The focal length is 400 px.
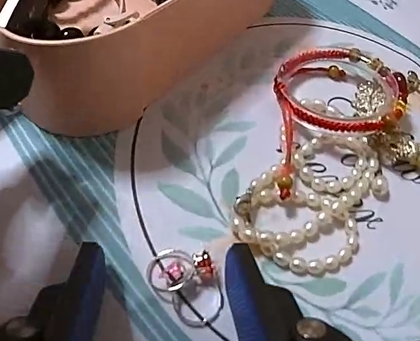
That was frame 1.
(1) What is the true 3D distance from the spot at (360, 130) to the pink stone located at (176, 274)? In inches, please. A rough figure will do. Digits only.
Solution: 4
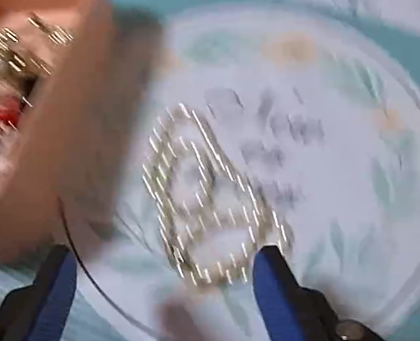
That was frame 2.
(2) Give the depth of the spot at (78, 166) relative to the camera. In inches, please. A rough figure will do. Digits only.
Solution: 7
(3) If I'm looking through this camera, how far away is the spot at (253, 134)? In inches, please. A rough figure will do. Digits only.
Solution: 7
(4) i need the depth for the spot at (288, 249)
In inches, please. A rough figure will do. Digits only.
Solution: 6
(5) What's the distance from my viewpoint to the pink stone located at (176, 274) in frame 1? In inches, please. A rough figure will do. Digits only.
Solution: 5
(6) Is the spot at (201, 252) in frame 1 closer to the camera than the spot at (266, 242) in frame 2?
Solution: Yes.
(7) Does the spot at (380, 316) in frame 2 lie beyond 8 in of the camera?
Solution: No.
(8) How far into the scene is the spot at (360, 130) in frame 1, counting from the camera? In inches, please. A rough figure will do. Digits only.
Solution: 6
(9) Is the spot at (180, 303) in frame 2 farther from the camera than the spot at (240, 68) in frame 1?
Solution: No.
